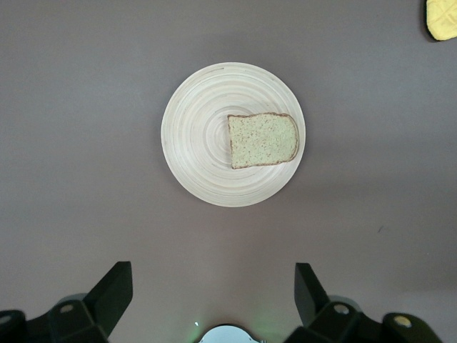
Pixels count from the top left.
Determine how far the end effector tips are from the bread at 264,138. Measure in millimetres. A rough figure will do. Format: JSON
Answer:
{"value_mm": 447}
